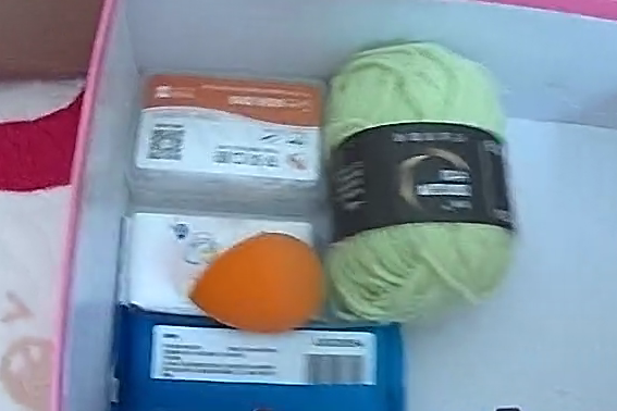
Robot gripper fingers open to 1 in: is the orange egg-shaped foam ball located at (266, 283) narrow enough to fit between them?
[a] No
[b] Yes
Answer: [a]
left or right: which way does the orange egg-shaped foam ball located at (266, 283) go to reach the green yarn ball located at (417, 269)?
[a] right
[b] left
Answer: [a]
